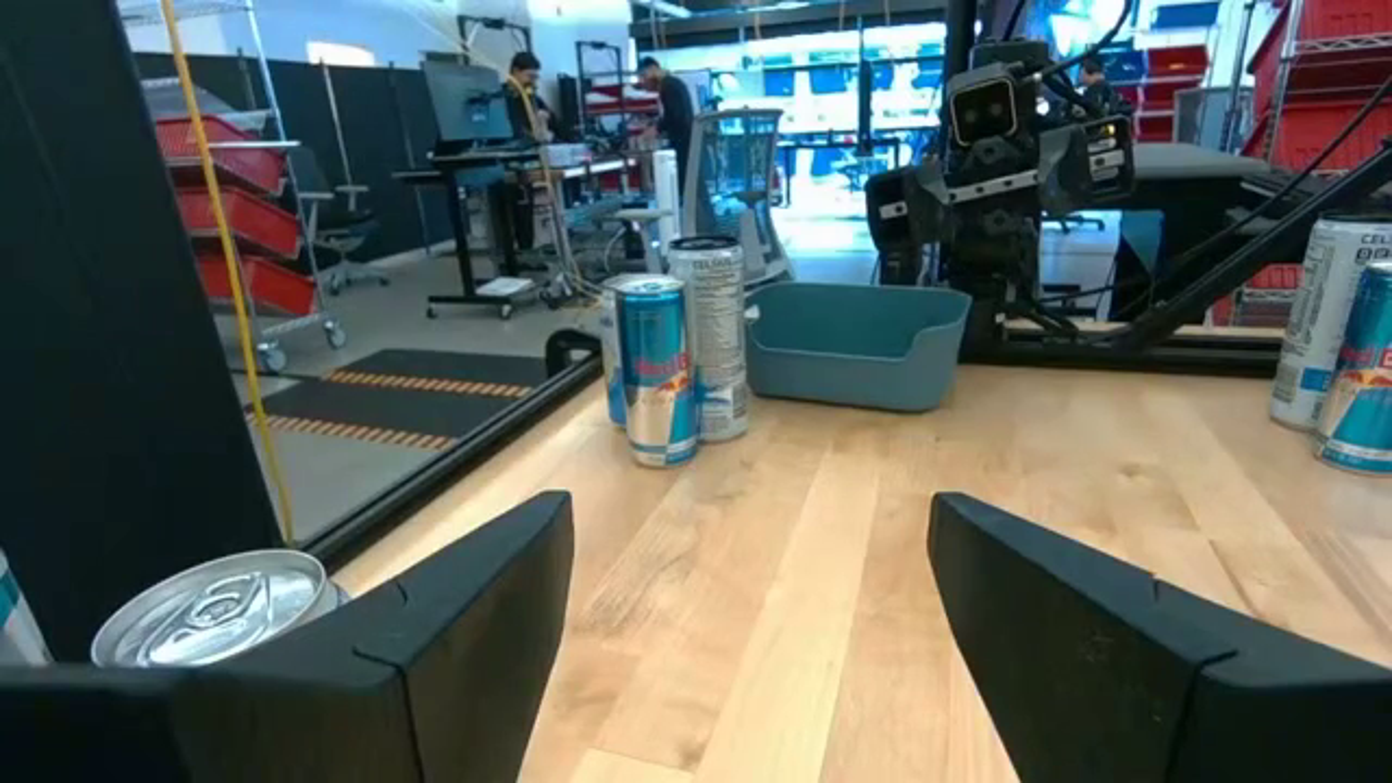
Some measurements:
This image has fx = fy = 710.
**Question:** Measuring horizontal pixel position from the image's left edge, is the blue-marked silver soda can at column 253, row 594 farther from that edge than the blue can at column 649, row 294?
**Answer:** no

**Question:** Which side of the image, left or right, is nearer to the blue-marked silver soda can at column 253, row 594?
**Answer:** left

